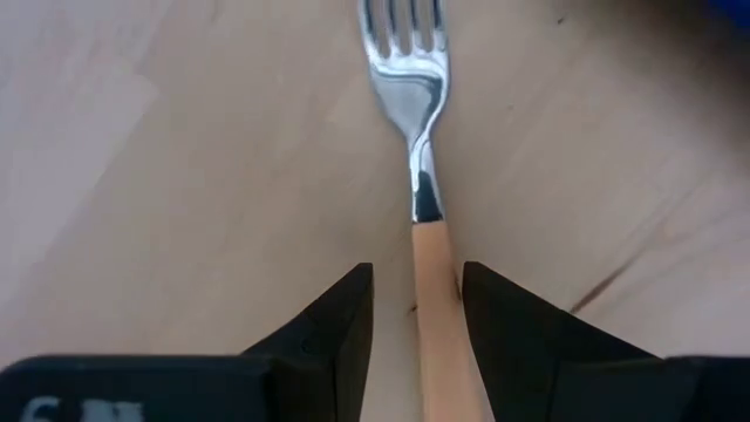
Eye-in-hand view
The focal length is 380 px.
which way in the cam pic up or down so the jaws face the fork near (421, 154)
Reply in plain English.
Go up.
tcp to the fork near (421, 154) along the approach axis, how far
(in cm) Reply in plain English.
1.8 centimeters ahead.
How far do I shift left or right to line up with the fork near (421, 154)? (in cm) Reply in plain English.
Just about 0.3 centimeters to the right.
